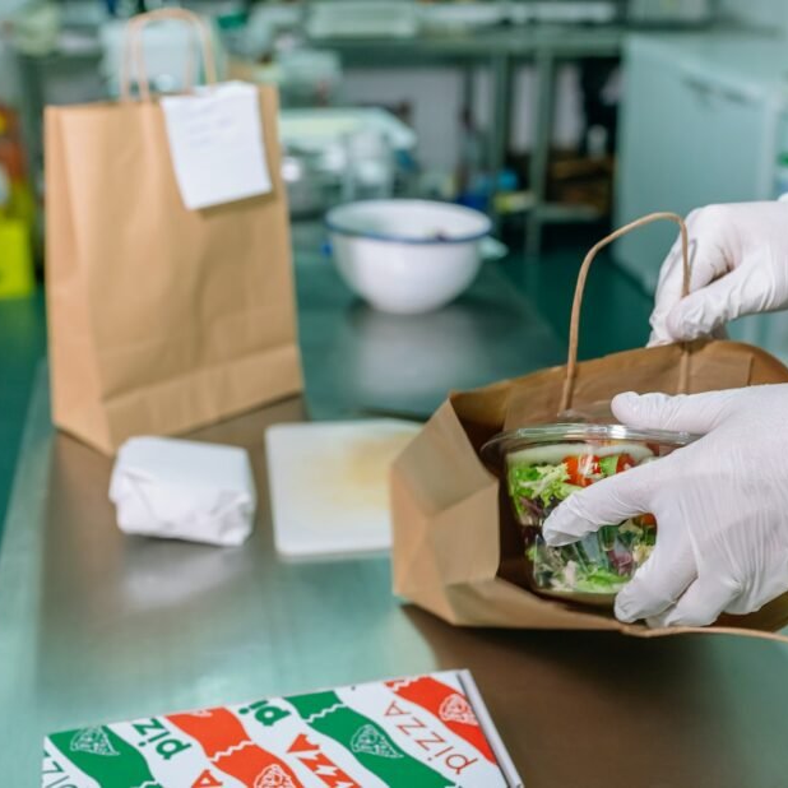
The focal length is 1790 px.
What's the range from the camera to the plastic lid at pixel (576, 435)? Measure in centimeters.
Roughly 97.5cm.

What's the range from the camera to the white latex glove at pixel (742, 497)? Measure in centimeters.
Roughly 94.0cm.

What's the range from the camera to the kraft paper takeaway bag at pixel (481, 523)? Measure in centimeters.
Roughly 100.0cm.

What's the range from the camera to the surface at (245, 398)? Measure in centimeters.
Roughly 139.5cm.

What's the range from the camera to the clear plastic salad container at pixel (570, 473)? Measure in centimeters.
Roughly 98.0cm.

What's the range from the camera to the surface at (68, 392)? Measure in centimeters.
Roughly 132.6cm.

